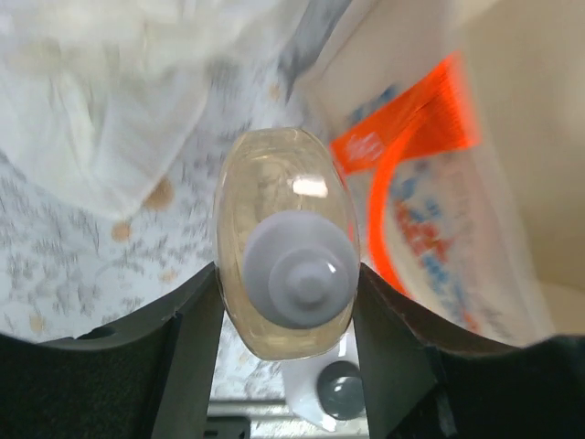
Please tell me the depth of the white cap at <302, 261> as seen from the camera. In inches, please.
4.4 inches
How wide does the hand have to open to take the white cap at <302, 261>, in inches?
1.5 inches
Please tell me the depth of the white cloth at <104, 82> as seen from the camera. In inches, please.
13.1 inches
